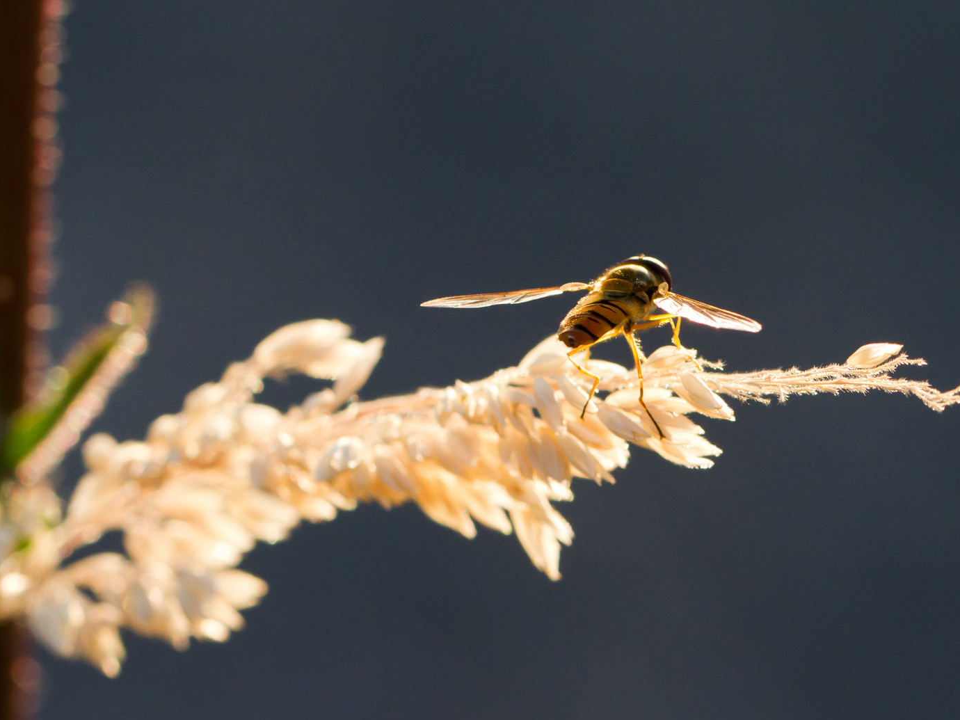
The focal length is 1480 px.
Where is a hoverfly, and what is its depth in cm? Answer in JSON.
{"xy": [615, 314], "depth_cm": 7.7}
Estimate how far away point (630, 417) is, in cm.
6.7
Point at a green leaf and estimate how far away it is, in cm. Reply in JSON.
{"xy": [81, 375], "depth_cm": 6.9}
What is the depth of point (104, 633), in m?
0.08
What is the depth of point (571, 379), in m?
0.07
